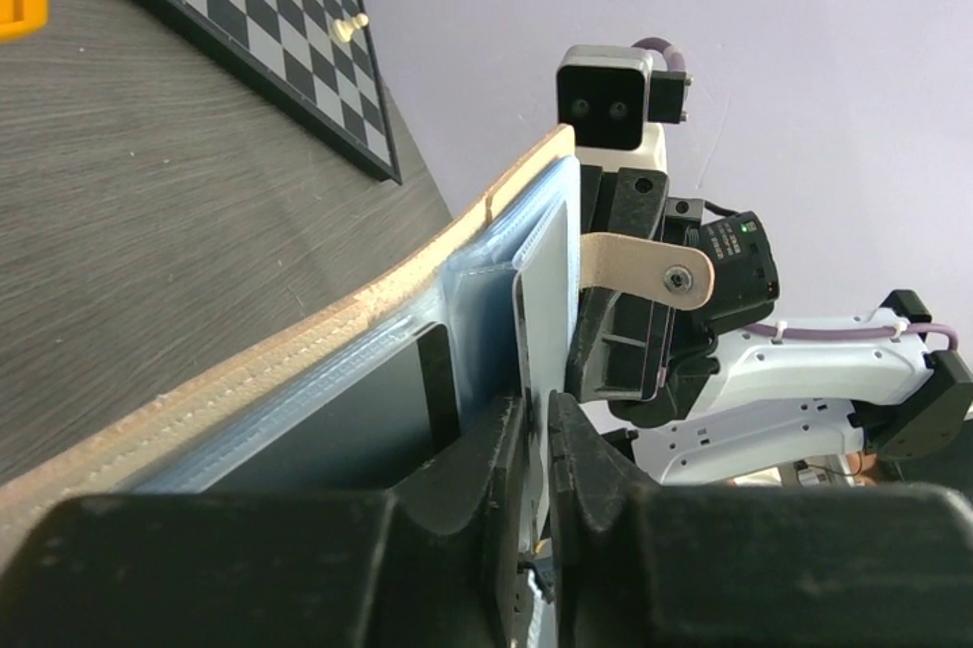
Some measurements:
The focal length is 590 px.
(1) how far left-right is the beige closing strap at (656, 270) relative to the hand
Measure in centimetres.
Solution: Roughly 4.0 cm right for the beige closing strap at (656, 270).
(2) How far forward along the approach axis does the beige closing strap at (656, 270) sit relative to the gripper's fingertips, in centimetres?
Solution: Looks like 5.4 cm.
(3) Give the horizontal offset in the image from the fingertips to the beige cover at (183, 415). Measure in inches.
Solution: From here, 1.7 in left.
